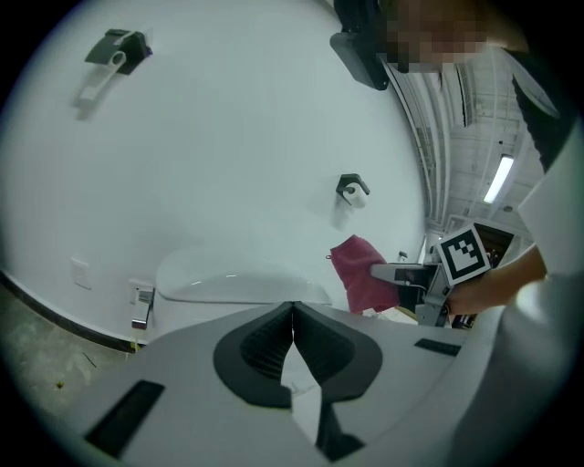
### The pink cloth at [360, 275] — depth? Report lengths in inches.
The depth is 9.5 in.

### Which has the larger distance to the camera, the spot at [321, 271] or the toilet at [237, 278]?
The spot at [321, 271], by depth.

### Of the spot at [267, 233] and the spot at [169, 208], which one is farther from the camera?
The spot at [267, 233] is deeper.

### Depth to the spot at [387, 281], please. Report lengths in inches.
That's 7.9 in.

### Is the spot at [241, 128] nearer to the camera than the spot at [217, 283], or the other way round?
The closer one is the spot at [217, 283].

### Compute the depth of the spot at [213, 207] in camera coordinates. Report lengths in inches.
Looks like 15.4 in.

